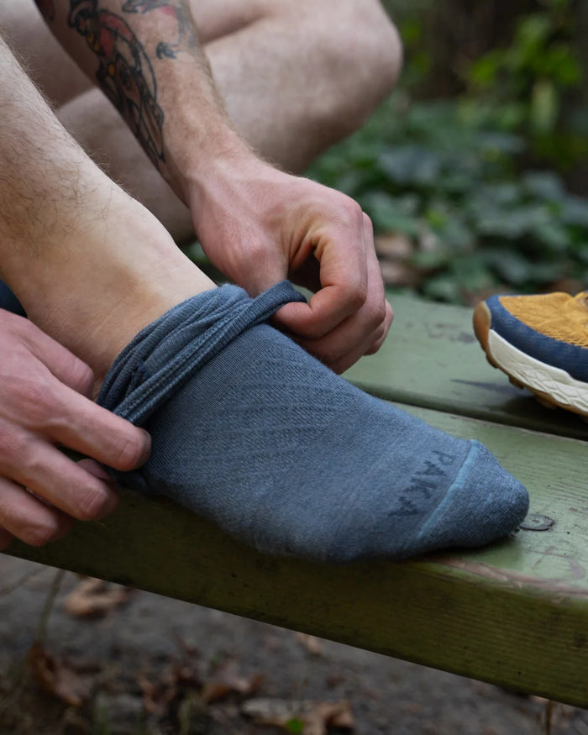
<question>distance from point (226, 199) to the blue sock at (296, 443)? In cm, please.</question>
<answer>20.3</answer>
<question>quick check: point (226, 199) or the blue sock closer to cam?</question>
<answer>blue sock</answer>
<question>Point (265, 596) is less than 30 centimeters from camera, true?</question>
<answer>No</answer>
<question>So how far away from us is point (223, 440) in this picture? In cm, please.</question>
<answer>65.7</answer>
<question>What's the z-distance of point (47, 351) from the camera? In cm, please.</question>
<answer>66.9</answer>
